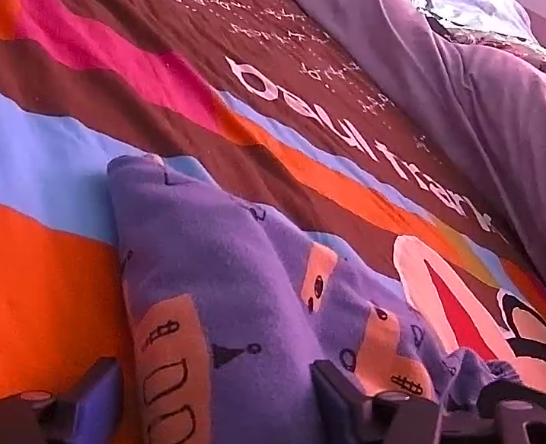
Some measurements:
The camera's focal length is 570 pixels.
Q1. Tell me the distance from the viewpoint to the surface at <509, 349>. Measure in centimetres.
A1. 41.6 centimetres

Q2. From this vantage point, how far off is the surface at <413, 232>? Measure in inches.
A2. 18.5 inches

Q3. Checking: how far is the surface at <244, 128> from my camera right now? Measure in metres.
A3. 0.378 metres

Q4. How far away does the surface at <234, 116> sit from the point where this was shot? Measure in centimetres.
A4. 38.2 centimetres

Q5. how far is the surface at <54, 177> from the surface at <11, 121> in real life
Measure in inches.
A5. 1.4 inches

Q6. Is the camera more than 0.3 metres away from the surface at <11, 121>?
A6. no

